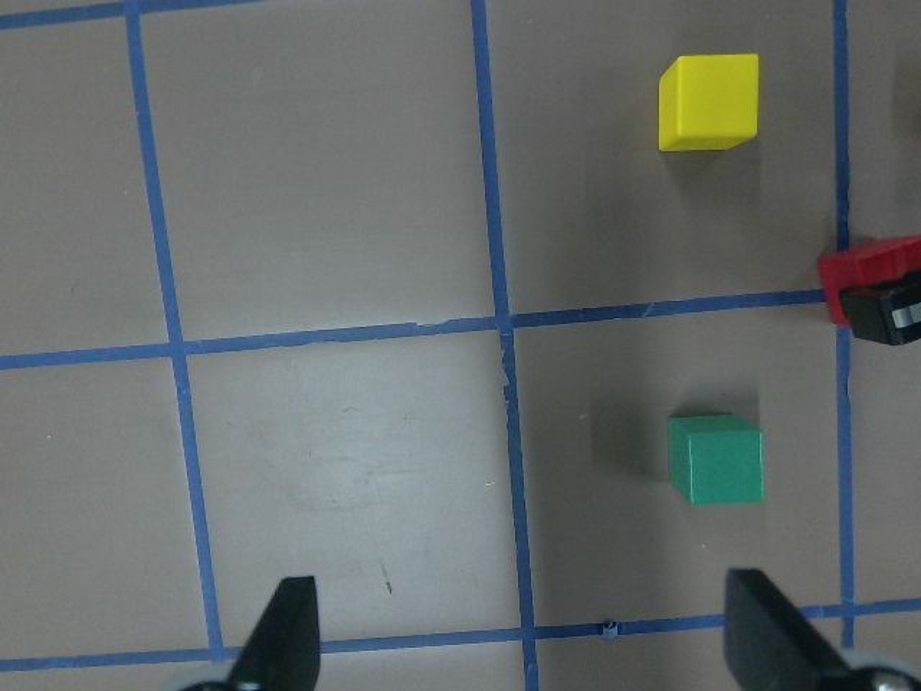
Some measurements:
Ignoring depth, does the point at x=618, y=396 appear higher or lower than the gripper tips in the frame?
The point at x=618, y=396 is higher in the frame.
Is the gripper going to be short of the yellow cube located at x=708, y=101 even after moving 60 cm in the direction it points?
No
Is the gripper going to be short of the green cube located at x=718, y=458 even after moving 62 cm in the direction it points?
No
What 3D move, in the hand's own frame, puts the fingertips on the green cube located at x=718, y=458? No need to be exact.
Move 16 cm right, 5 cm down and 28 cm forward.
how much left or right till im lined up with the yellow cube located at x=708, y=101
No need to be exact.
Roughly 14 cm right.
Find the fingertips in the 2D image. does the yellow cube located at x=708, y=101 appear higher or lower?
In the 2D image, the yellow cube located at x=708, y=101 appears higher than the fingertips.
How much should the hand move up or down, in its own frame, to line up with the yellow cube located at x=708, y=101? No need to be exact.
It's 18 cm up.
